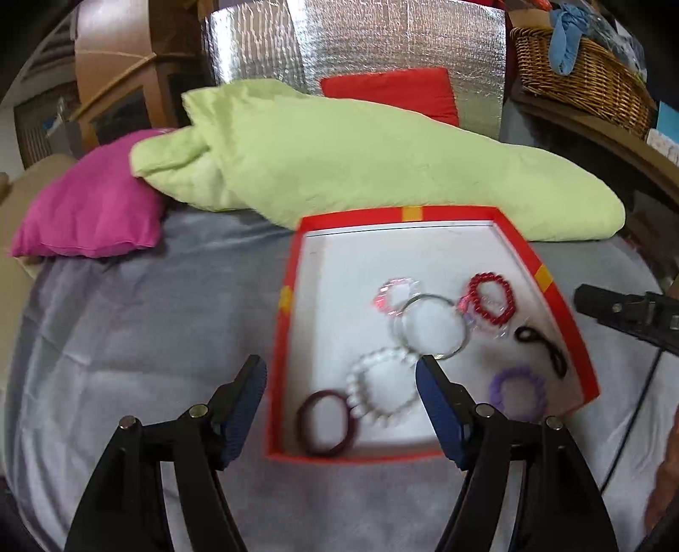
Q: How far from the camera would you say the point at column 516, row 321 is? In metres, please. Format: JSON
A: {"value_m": 0.206}
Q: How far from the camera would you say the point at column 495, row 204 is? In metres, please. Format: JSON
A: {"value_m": 0.289}
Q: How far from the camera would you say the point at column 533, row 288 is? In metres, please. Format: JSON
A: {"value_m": 0.227}
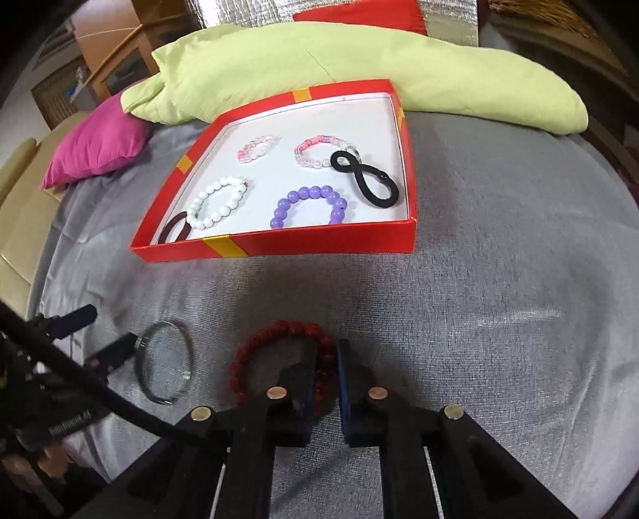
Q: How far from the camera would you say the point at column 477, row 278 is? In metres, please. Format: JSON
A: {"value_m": 0.130}
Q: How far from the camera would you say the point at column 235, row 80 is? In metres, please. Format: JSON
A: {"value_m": 0.259}
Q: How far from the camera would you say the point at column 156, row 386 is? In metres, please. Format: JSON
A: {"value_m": 0.139}
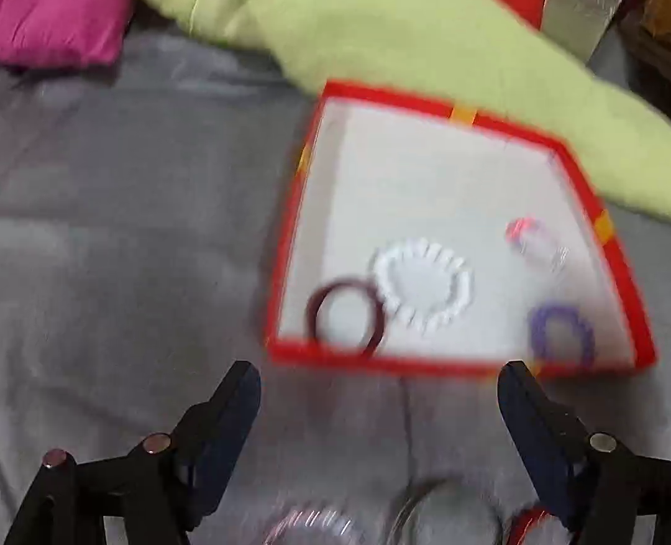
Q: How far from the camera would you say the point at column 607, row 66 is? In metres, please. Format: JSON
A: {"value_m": 0.760}
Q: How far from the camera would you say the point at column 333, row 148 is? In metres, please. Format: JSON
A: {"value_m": 0.308}
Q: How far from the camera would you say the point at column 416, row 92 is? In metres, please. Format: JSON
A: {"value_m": 0.335}
